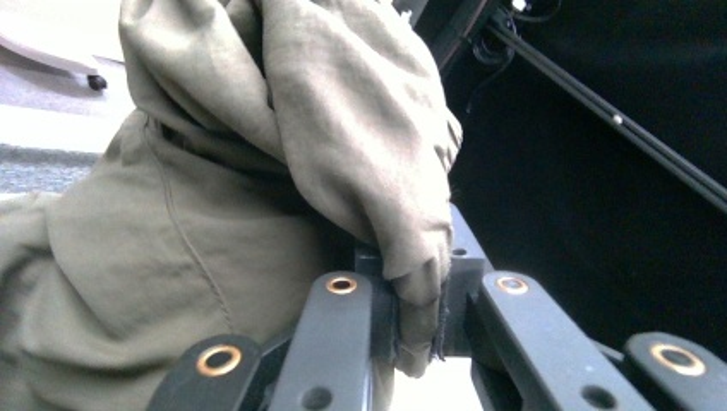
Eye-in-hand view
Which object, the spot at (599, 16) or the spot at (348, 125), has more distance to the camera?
the spot at (599, 16)

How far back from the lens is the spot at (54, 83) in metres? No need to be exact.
1.4 metres

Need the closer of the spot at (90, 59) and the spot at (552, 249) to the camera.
the spot at (552, 249)

